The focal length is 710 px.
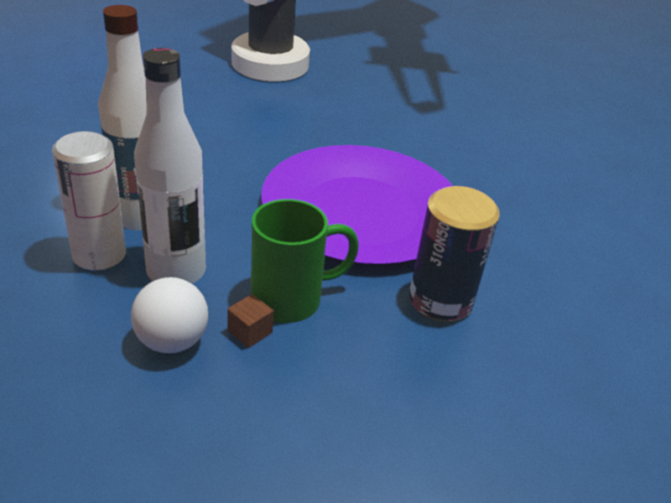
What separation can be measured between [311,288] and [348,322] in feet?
0.178

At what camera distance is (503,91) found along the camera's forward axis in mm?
1122

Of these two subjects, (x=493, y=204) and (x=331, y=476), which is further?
(x=493, y=204)

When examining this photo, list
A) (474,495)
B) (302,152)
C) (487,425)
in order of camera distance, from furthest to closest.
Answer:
(302,152)
(487,425)
(474,495)

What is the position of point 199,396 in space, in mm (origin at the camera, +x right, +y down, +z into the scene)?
(-116, 124, 606)

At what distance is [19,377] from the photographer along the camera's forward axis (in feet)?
1.983

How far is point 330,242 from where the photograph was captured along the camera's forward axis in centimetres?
77.0

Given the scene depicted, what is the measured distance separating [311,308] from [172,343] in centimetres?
14.3

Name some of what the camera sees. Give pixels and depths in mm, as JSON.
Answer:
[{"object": "bottle", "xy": [169, 176], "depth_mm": 626}, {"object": "can", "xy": [453, 252], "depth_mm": 645}, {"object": "cube", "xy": [250, 320], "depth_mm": 639}]

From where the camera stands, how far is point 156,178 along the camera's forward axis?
2.058 ft

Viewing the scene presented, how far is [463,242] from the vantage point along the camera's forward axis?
0.637m

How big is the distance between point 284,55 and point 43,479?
28.62 inches

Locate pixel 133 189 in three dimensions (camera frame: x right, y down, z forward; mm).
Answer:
(-210, -65, 739)

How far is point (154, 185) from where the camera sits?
63.2 centimetres

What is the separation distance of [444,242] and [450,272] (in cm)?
3.4

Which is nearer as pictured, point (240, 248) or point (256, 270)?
point (256, 270)

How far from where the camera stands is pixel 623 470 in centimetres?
58.5

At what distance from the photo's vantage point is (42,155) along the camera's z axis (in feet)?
2.850
